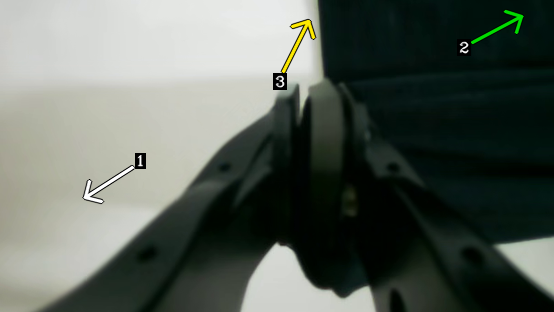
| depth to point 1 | 24.3 cm |
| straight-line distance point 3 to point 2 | 10.9 cm |
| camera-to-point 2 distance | 17.4 cm |
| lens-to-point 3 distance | 19.3 cm |
